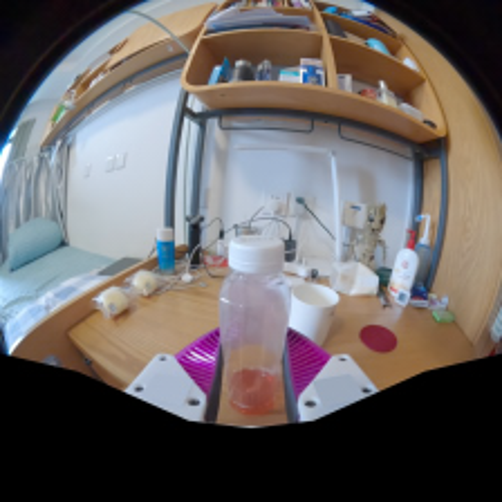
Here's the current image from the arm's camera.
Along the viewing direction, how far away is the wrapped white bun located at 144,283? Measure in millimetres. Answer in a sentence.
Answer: From where the picture was taken, the wrapped white bun located at 144,283 is about 369 mm away.
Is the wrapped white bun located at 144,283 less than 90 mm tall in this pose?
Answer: yes
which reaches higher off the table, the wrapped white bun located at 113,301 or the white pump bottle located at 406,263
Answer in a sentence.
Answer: The one that's taller is the white pump bottle.
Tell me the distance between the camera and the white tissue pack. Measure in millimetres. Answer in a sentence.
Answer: From the look of it, the white tissue pack is 457 mm from the camera.
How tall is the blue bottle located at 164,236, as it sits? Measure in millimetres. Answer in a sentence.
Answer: The blue bottle located at 164,236 rises 116 mm from the table.
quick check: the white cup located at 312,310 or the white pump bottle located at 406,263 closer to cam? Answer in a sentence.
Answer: Depth-wise, of the white cup located at 312,310 and the white pump bottle located at 406,263, the nearer is the white cup.
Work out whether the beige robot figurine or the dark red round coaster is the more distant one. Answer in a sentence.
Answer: Measured from the camera, the farther of the beige robot figurine and the dark red round coaster is the beige robot figurine.
